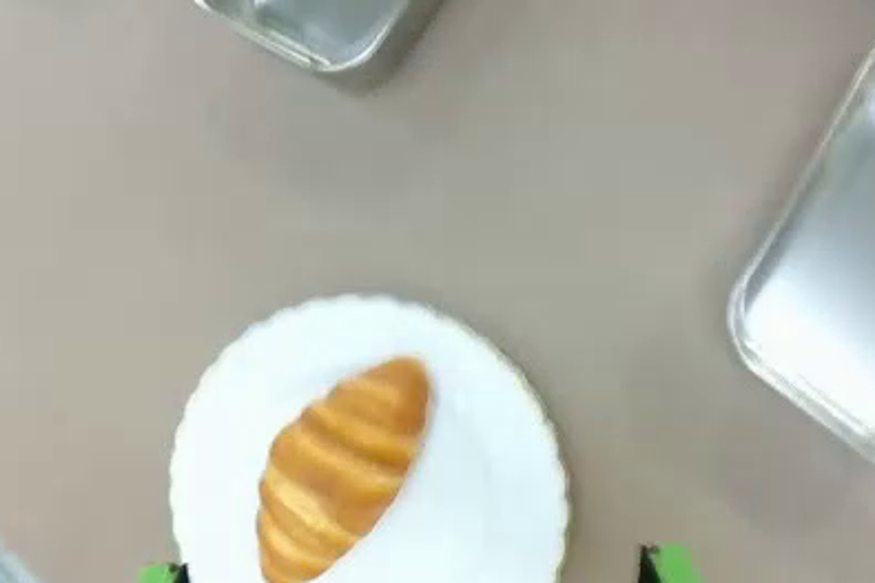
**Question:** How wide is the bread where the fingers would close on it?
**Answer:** About 2.6 inches.

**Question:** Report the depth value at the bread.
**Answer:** About 15.8 inches.

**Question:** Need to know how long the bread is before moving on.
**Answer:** About 5.1 inches.

